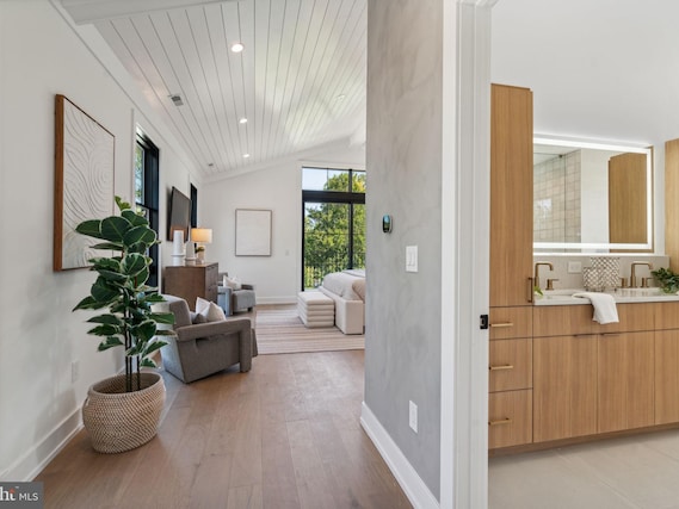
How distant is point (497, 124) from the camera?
1.88 metres

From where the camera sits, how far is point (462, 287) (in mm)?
1269

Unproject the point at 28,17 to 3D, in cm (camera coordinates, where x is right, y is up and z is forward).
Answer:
(-152, 116, 172)

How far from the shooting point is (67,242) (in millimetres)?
2064

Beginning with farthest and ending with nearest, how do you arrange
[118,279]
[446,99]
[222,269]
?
[222,269], [118,279], [446,99]

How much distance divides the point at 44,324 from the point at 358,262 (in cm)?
630

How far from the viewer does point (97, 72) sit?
2463mm

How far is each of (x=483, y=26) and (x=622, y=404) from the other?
7.22 feet

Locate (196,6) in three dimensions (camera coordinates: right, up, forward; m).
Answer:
(-0.95, 1.65, 2.34)

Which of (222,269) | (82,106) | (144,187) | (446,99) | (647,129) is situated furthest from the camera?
(222,269)

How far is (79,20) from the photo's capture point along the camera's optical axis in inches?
83.7

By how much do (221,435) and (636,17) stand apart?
13.5 feet

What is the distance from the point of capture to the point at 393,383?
6.18ft

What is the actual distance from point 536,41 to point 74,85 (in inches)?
122

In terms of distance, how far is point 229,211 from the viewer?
7.45 metres

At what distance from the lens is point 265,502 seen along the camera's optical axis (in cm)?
158

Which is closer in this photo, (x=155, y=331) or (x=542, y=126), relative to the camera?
(x=155, y=331)

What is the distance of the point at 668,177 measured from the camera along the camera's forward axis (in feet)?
8.91

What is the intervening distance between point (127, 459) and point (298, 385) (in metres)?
1.36

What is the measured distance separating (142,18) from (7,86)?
1.12 meters

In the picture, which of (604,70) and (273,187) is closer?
(604,70)

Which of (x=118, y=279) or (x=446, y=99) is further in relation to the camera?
(x=118, y=279)

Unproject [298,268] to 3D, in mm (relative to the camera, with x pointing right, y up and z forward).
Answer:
(-890, -311, 7703)
